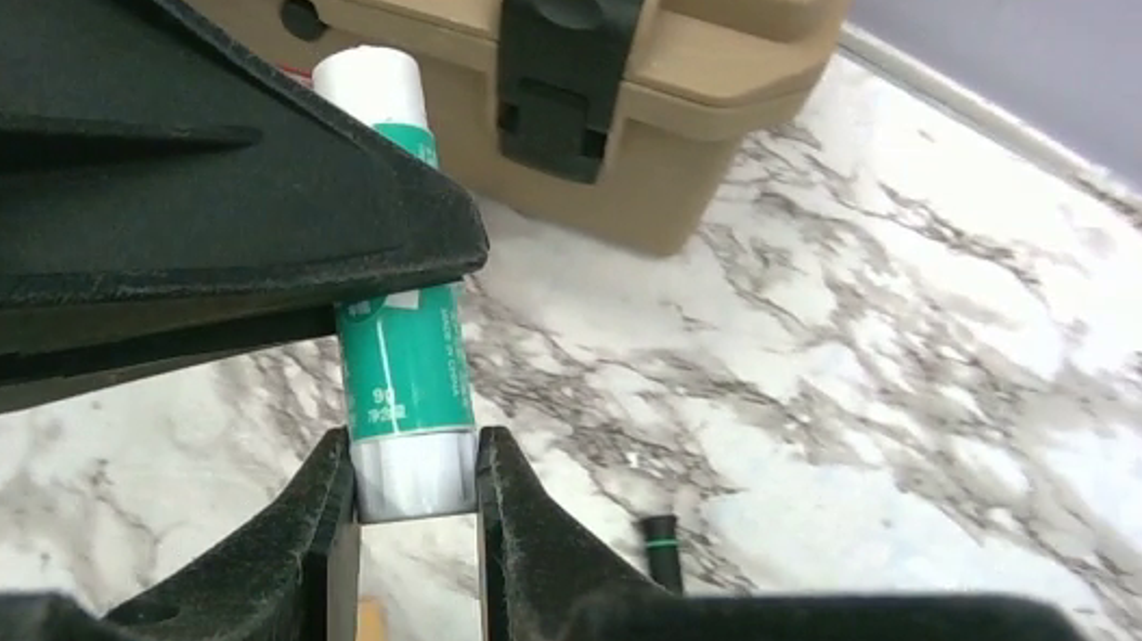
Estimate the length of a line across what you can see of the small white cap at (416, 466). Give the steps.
Real size ≈ 1.2 cm
Opposite edges: (413, 433), (422, 515)
Apparent size = sqrt((422 - 413)^2 + (515 - 433)^2) = 82 px
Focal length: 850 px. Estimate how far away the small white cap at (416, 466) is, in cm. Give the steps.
Depth = focal length * real size / apparent size = 850 * 1.2 / 82 = 12.4 cm
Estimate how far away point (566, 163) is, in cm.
38.3
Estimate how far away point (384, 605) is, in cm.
41.6
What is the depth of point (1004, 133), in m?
0.52
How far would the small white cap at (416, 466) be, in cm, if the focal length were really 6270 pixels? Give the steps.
Depth = focal length * real size / apparent size = 6270 * 1.2 / 82 = 91.8 cm
